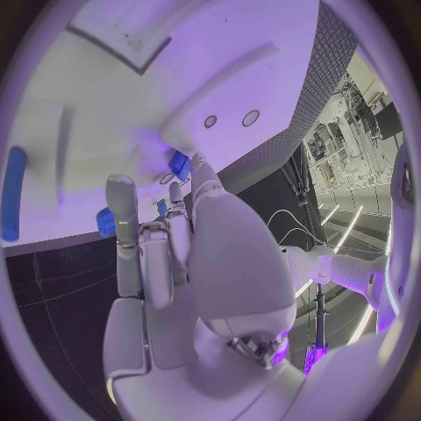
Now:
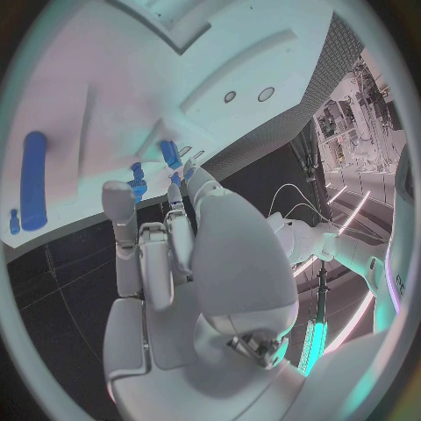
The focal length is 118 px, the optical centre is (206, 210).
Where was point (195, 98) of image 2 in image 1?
[172, 123]
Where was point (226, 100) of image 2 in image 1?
[207, 125]
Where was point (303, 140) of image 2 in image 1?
[293, 166]
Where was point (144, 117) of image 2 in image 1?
[121, 141]
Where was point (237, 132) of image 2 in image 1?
[224, 160]
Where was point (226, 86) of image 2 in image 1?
[205, 109]
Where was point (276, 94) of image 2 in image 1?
[262, 117]
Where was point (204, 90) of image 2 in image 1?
[181, 115]
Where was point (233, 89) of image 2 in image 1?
[213, 113]
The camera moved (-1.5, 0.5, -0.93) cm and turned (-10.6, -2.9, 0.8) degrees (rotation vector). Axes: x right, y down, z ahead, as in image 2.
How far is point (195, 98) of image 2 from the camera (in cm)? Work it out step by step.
Same point in image 1: (172, 123)
Lens distortion: too large to triangulate
Depth by eye ≈ 8.3 cm
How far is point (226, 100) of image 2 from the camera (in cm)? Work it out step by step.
Same point in image 1: (207, 125)
Lens distortion: too large to triangulate
Depth by eye ≈ 9.5 cm
